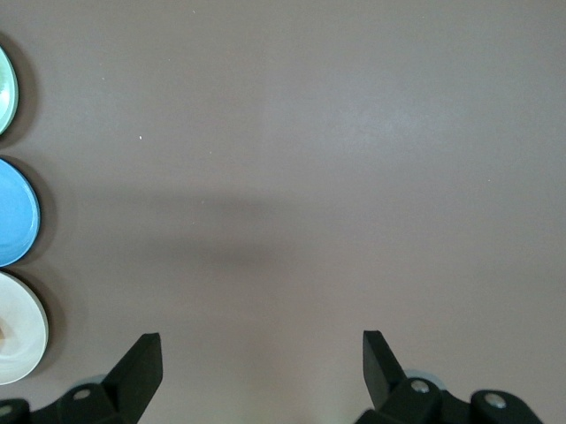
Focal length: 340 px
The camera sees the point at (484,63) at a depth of 50 centimetres.
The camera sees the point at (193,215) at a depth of 58 centimetres.
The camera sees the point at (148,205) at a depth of 58 centimetres.
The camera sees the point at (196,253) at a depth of 59 centimetres.
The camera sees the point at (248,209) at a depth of 57 centimetres.
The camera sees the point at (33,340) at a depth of 62 centimetres.
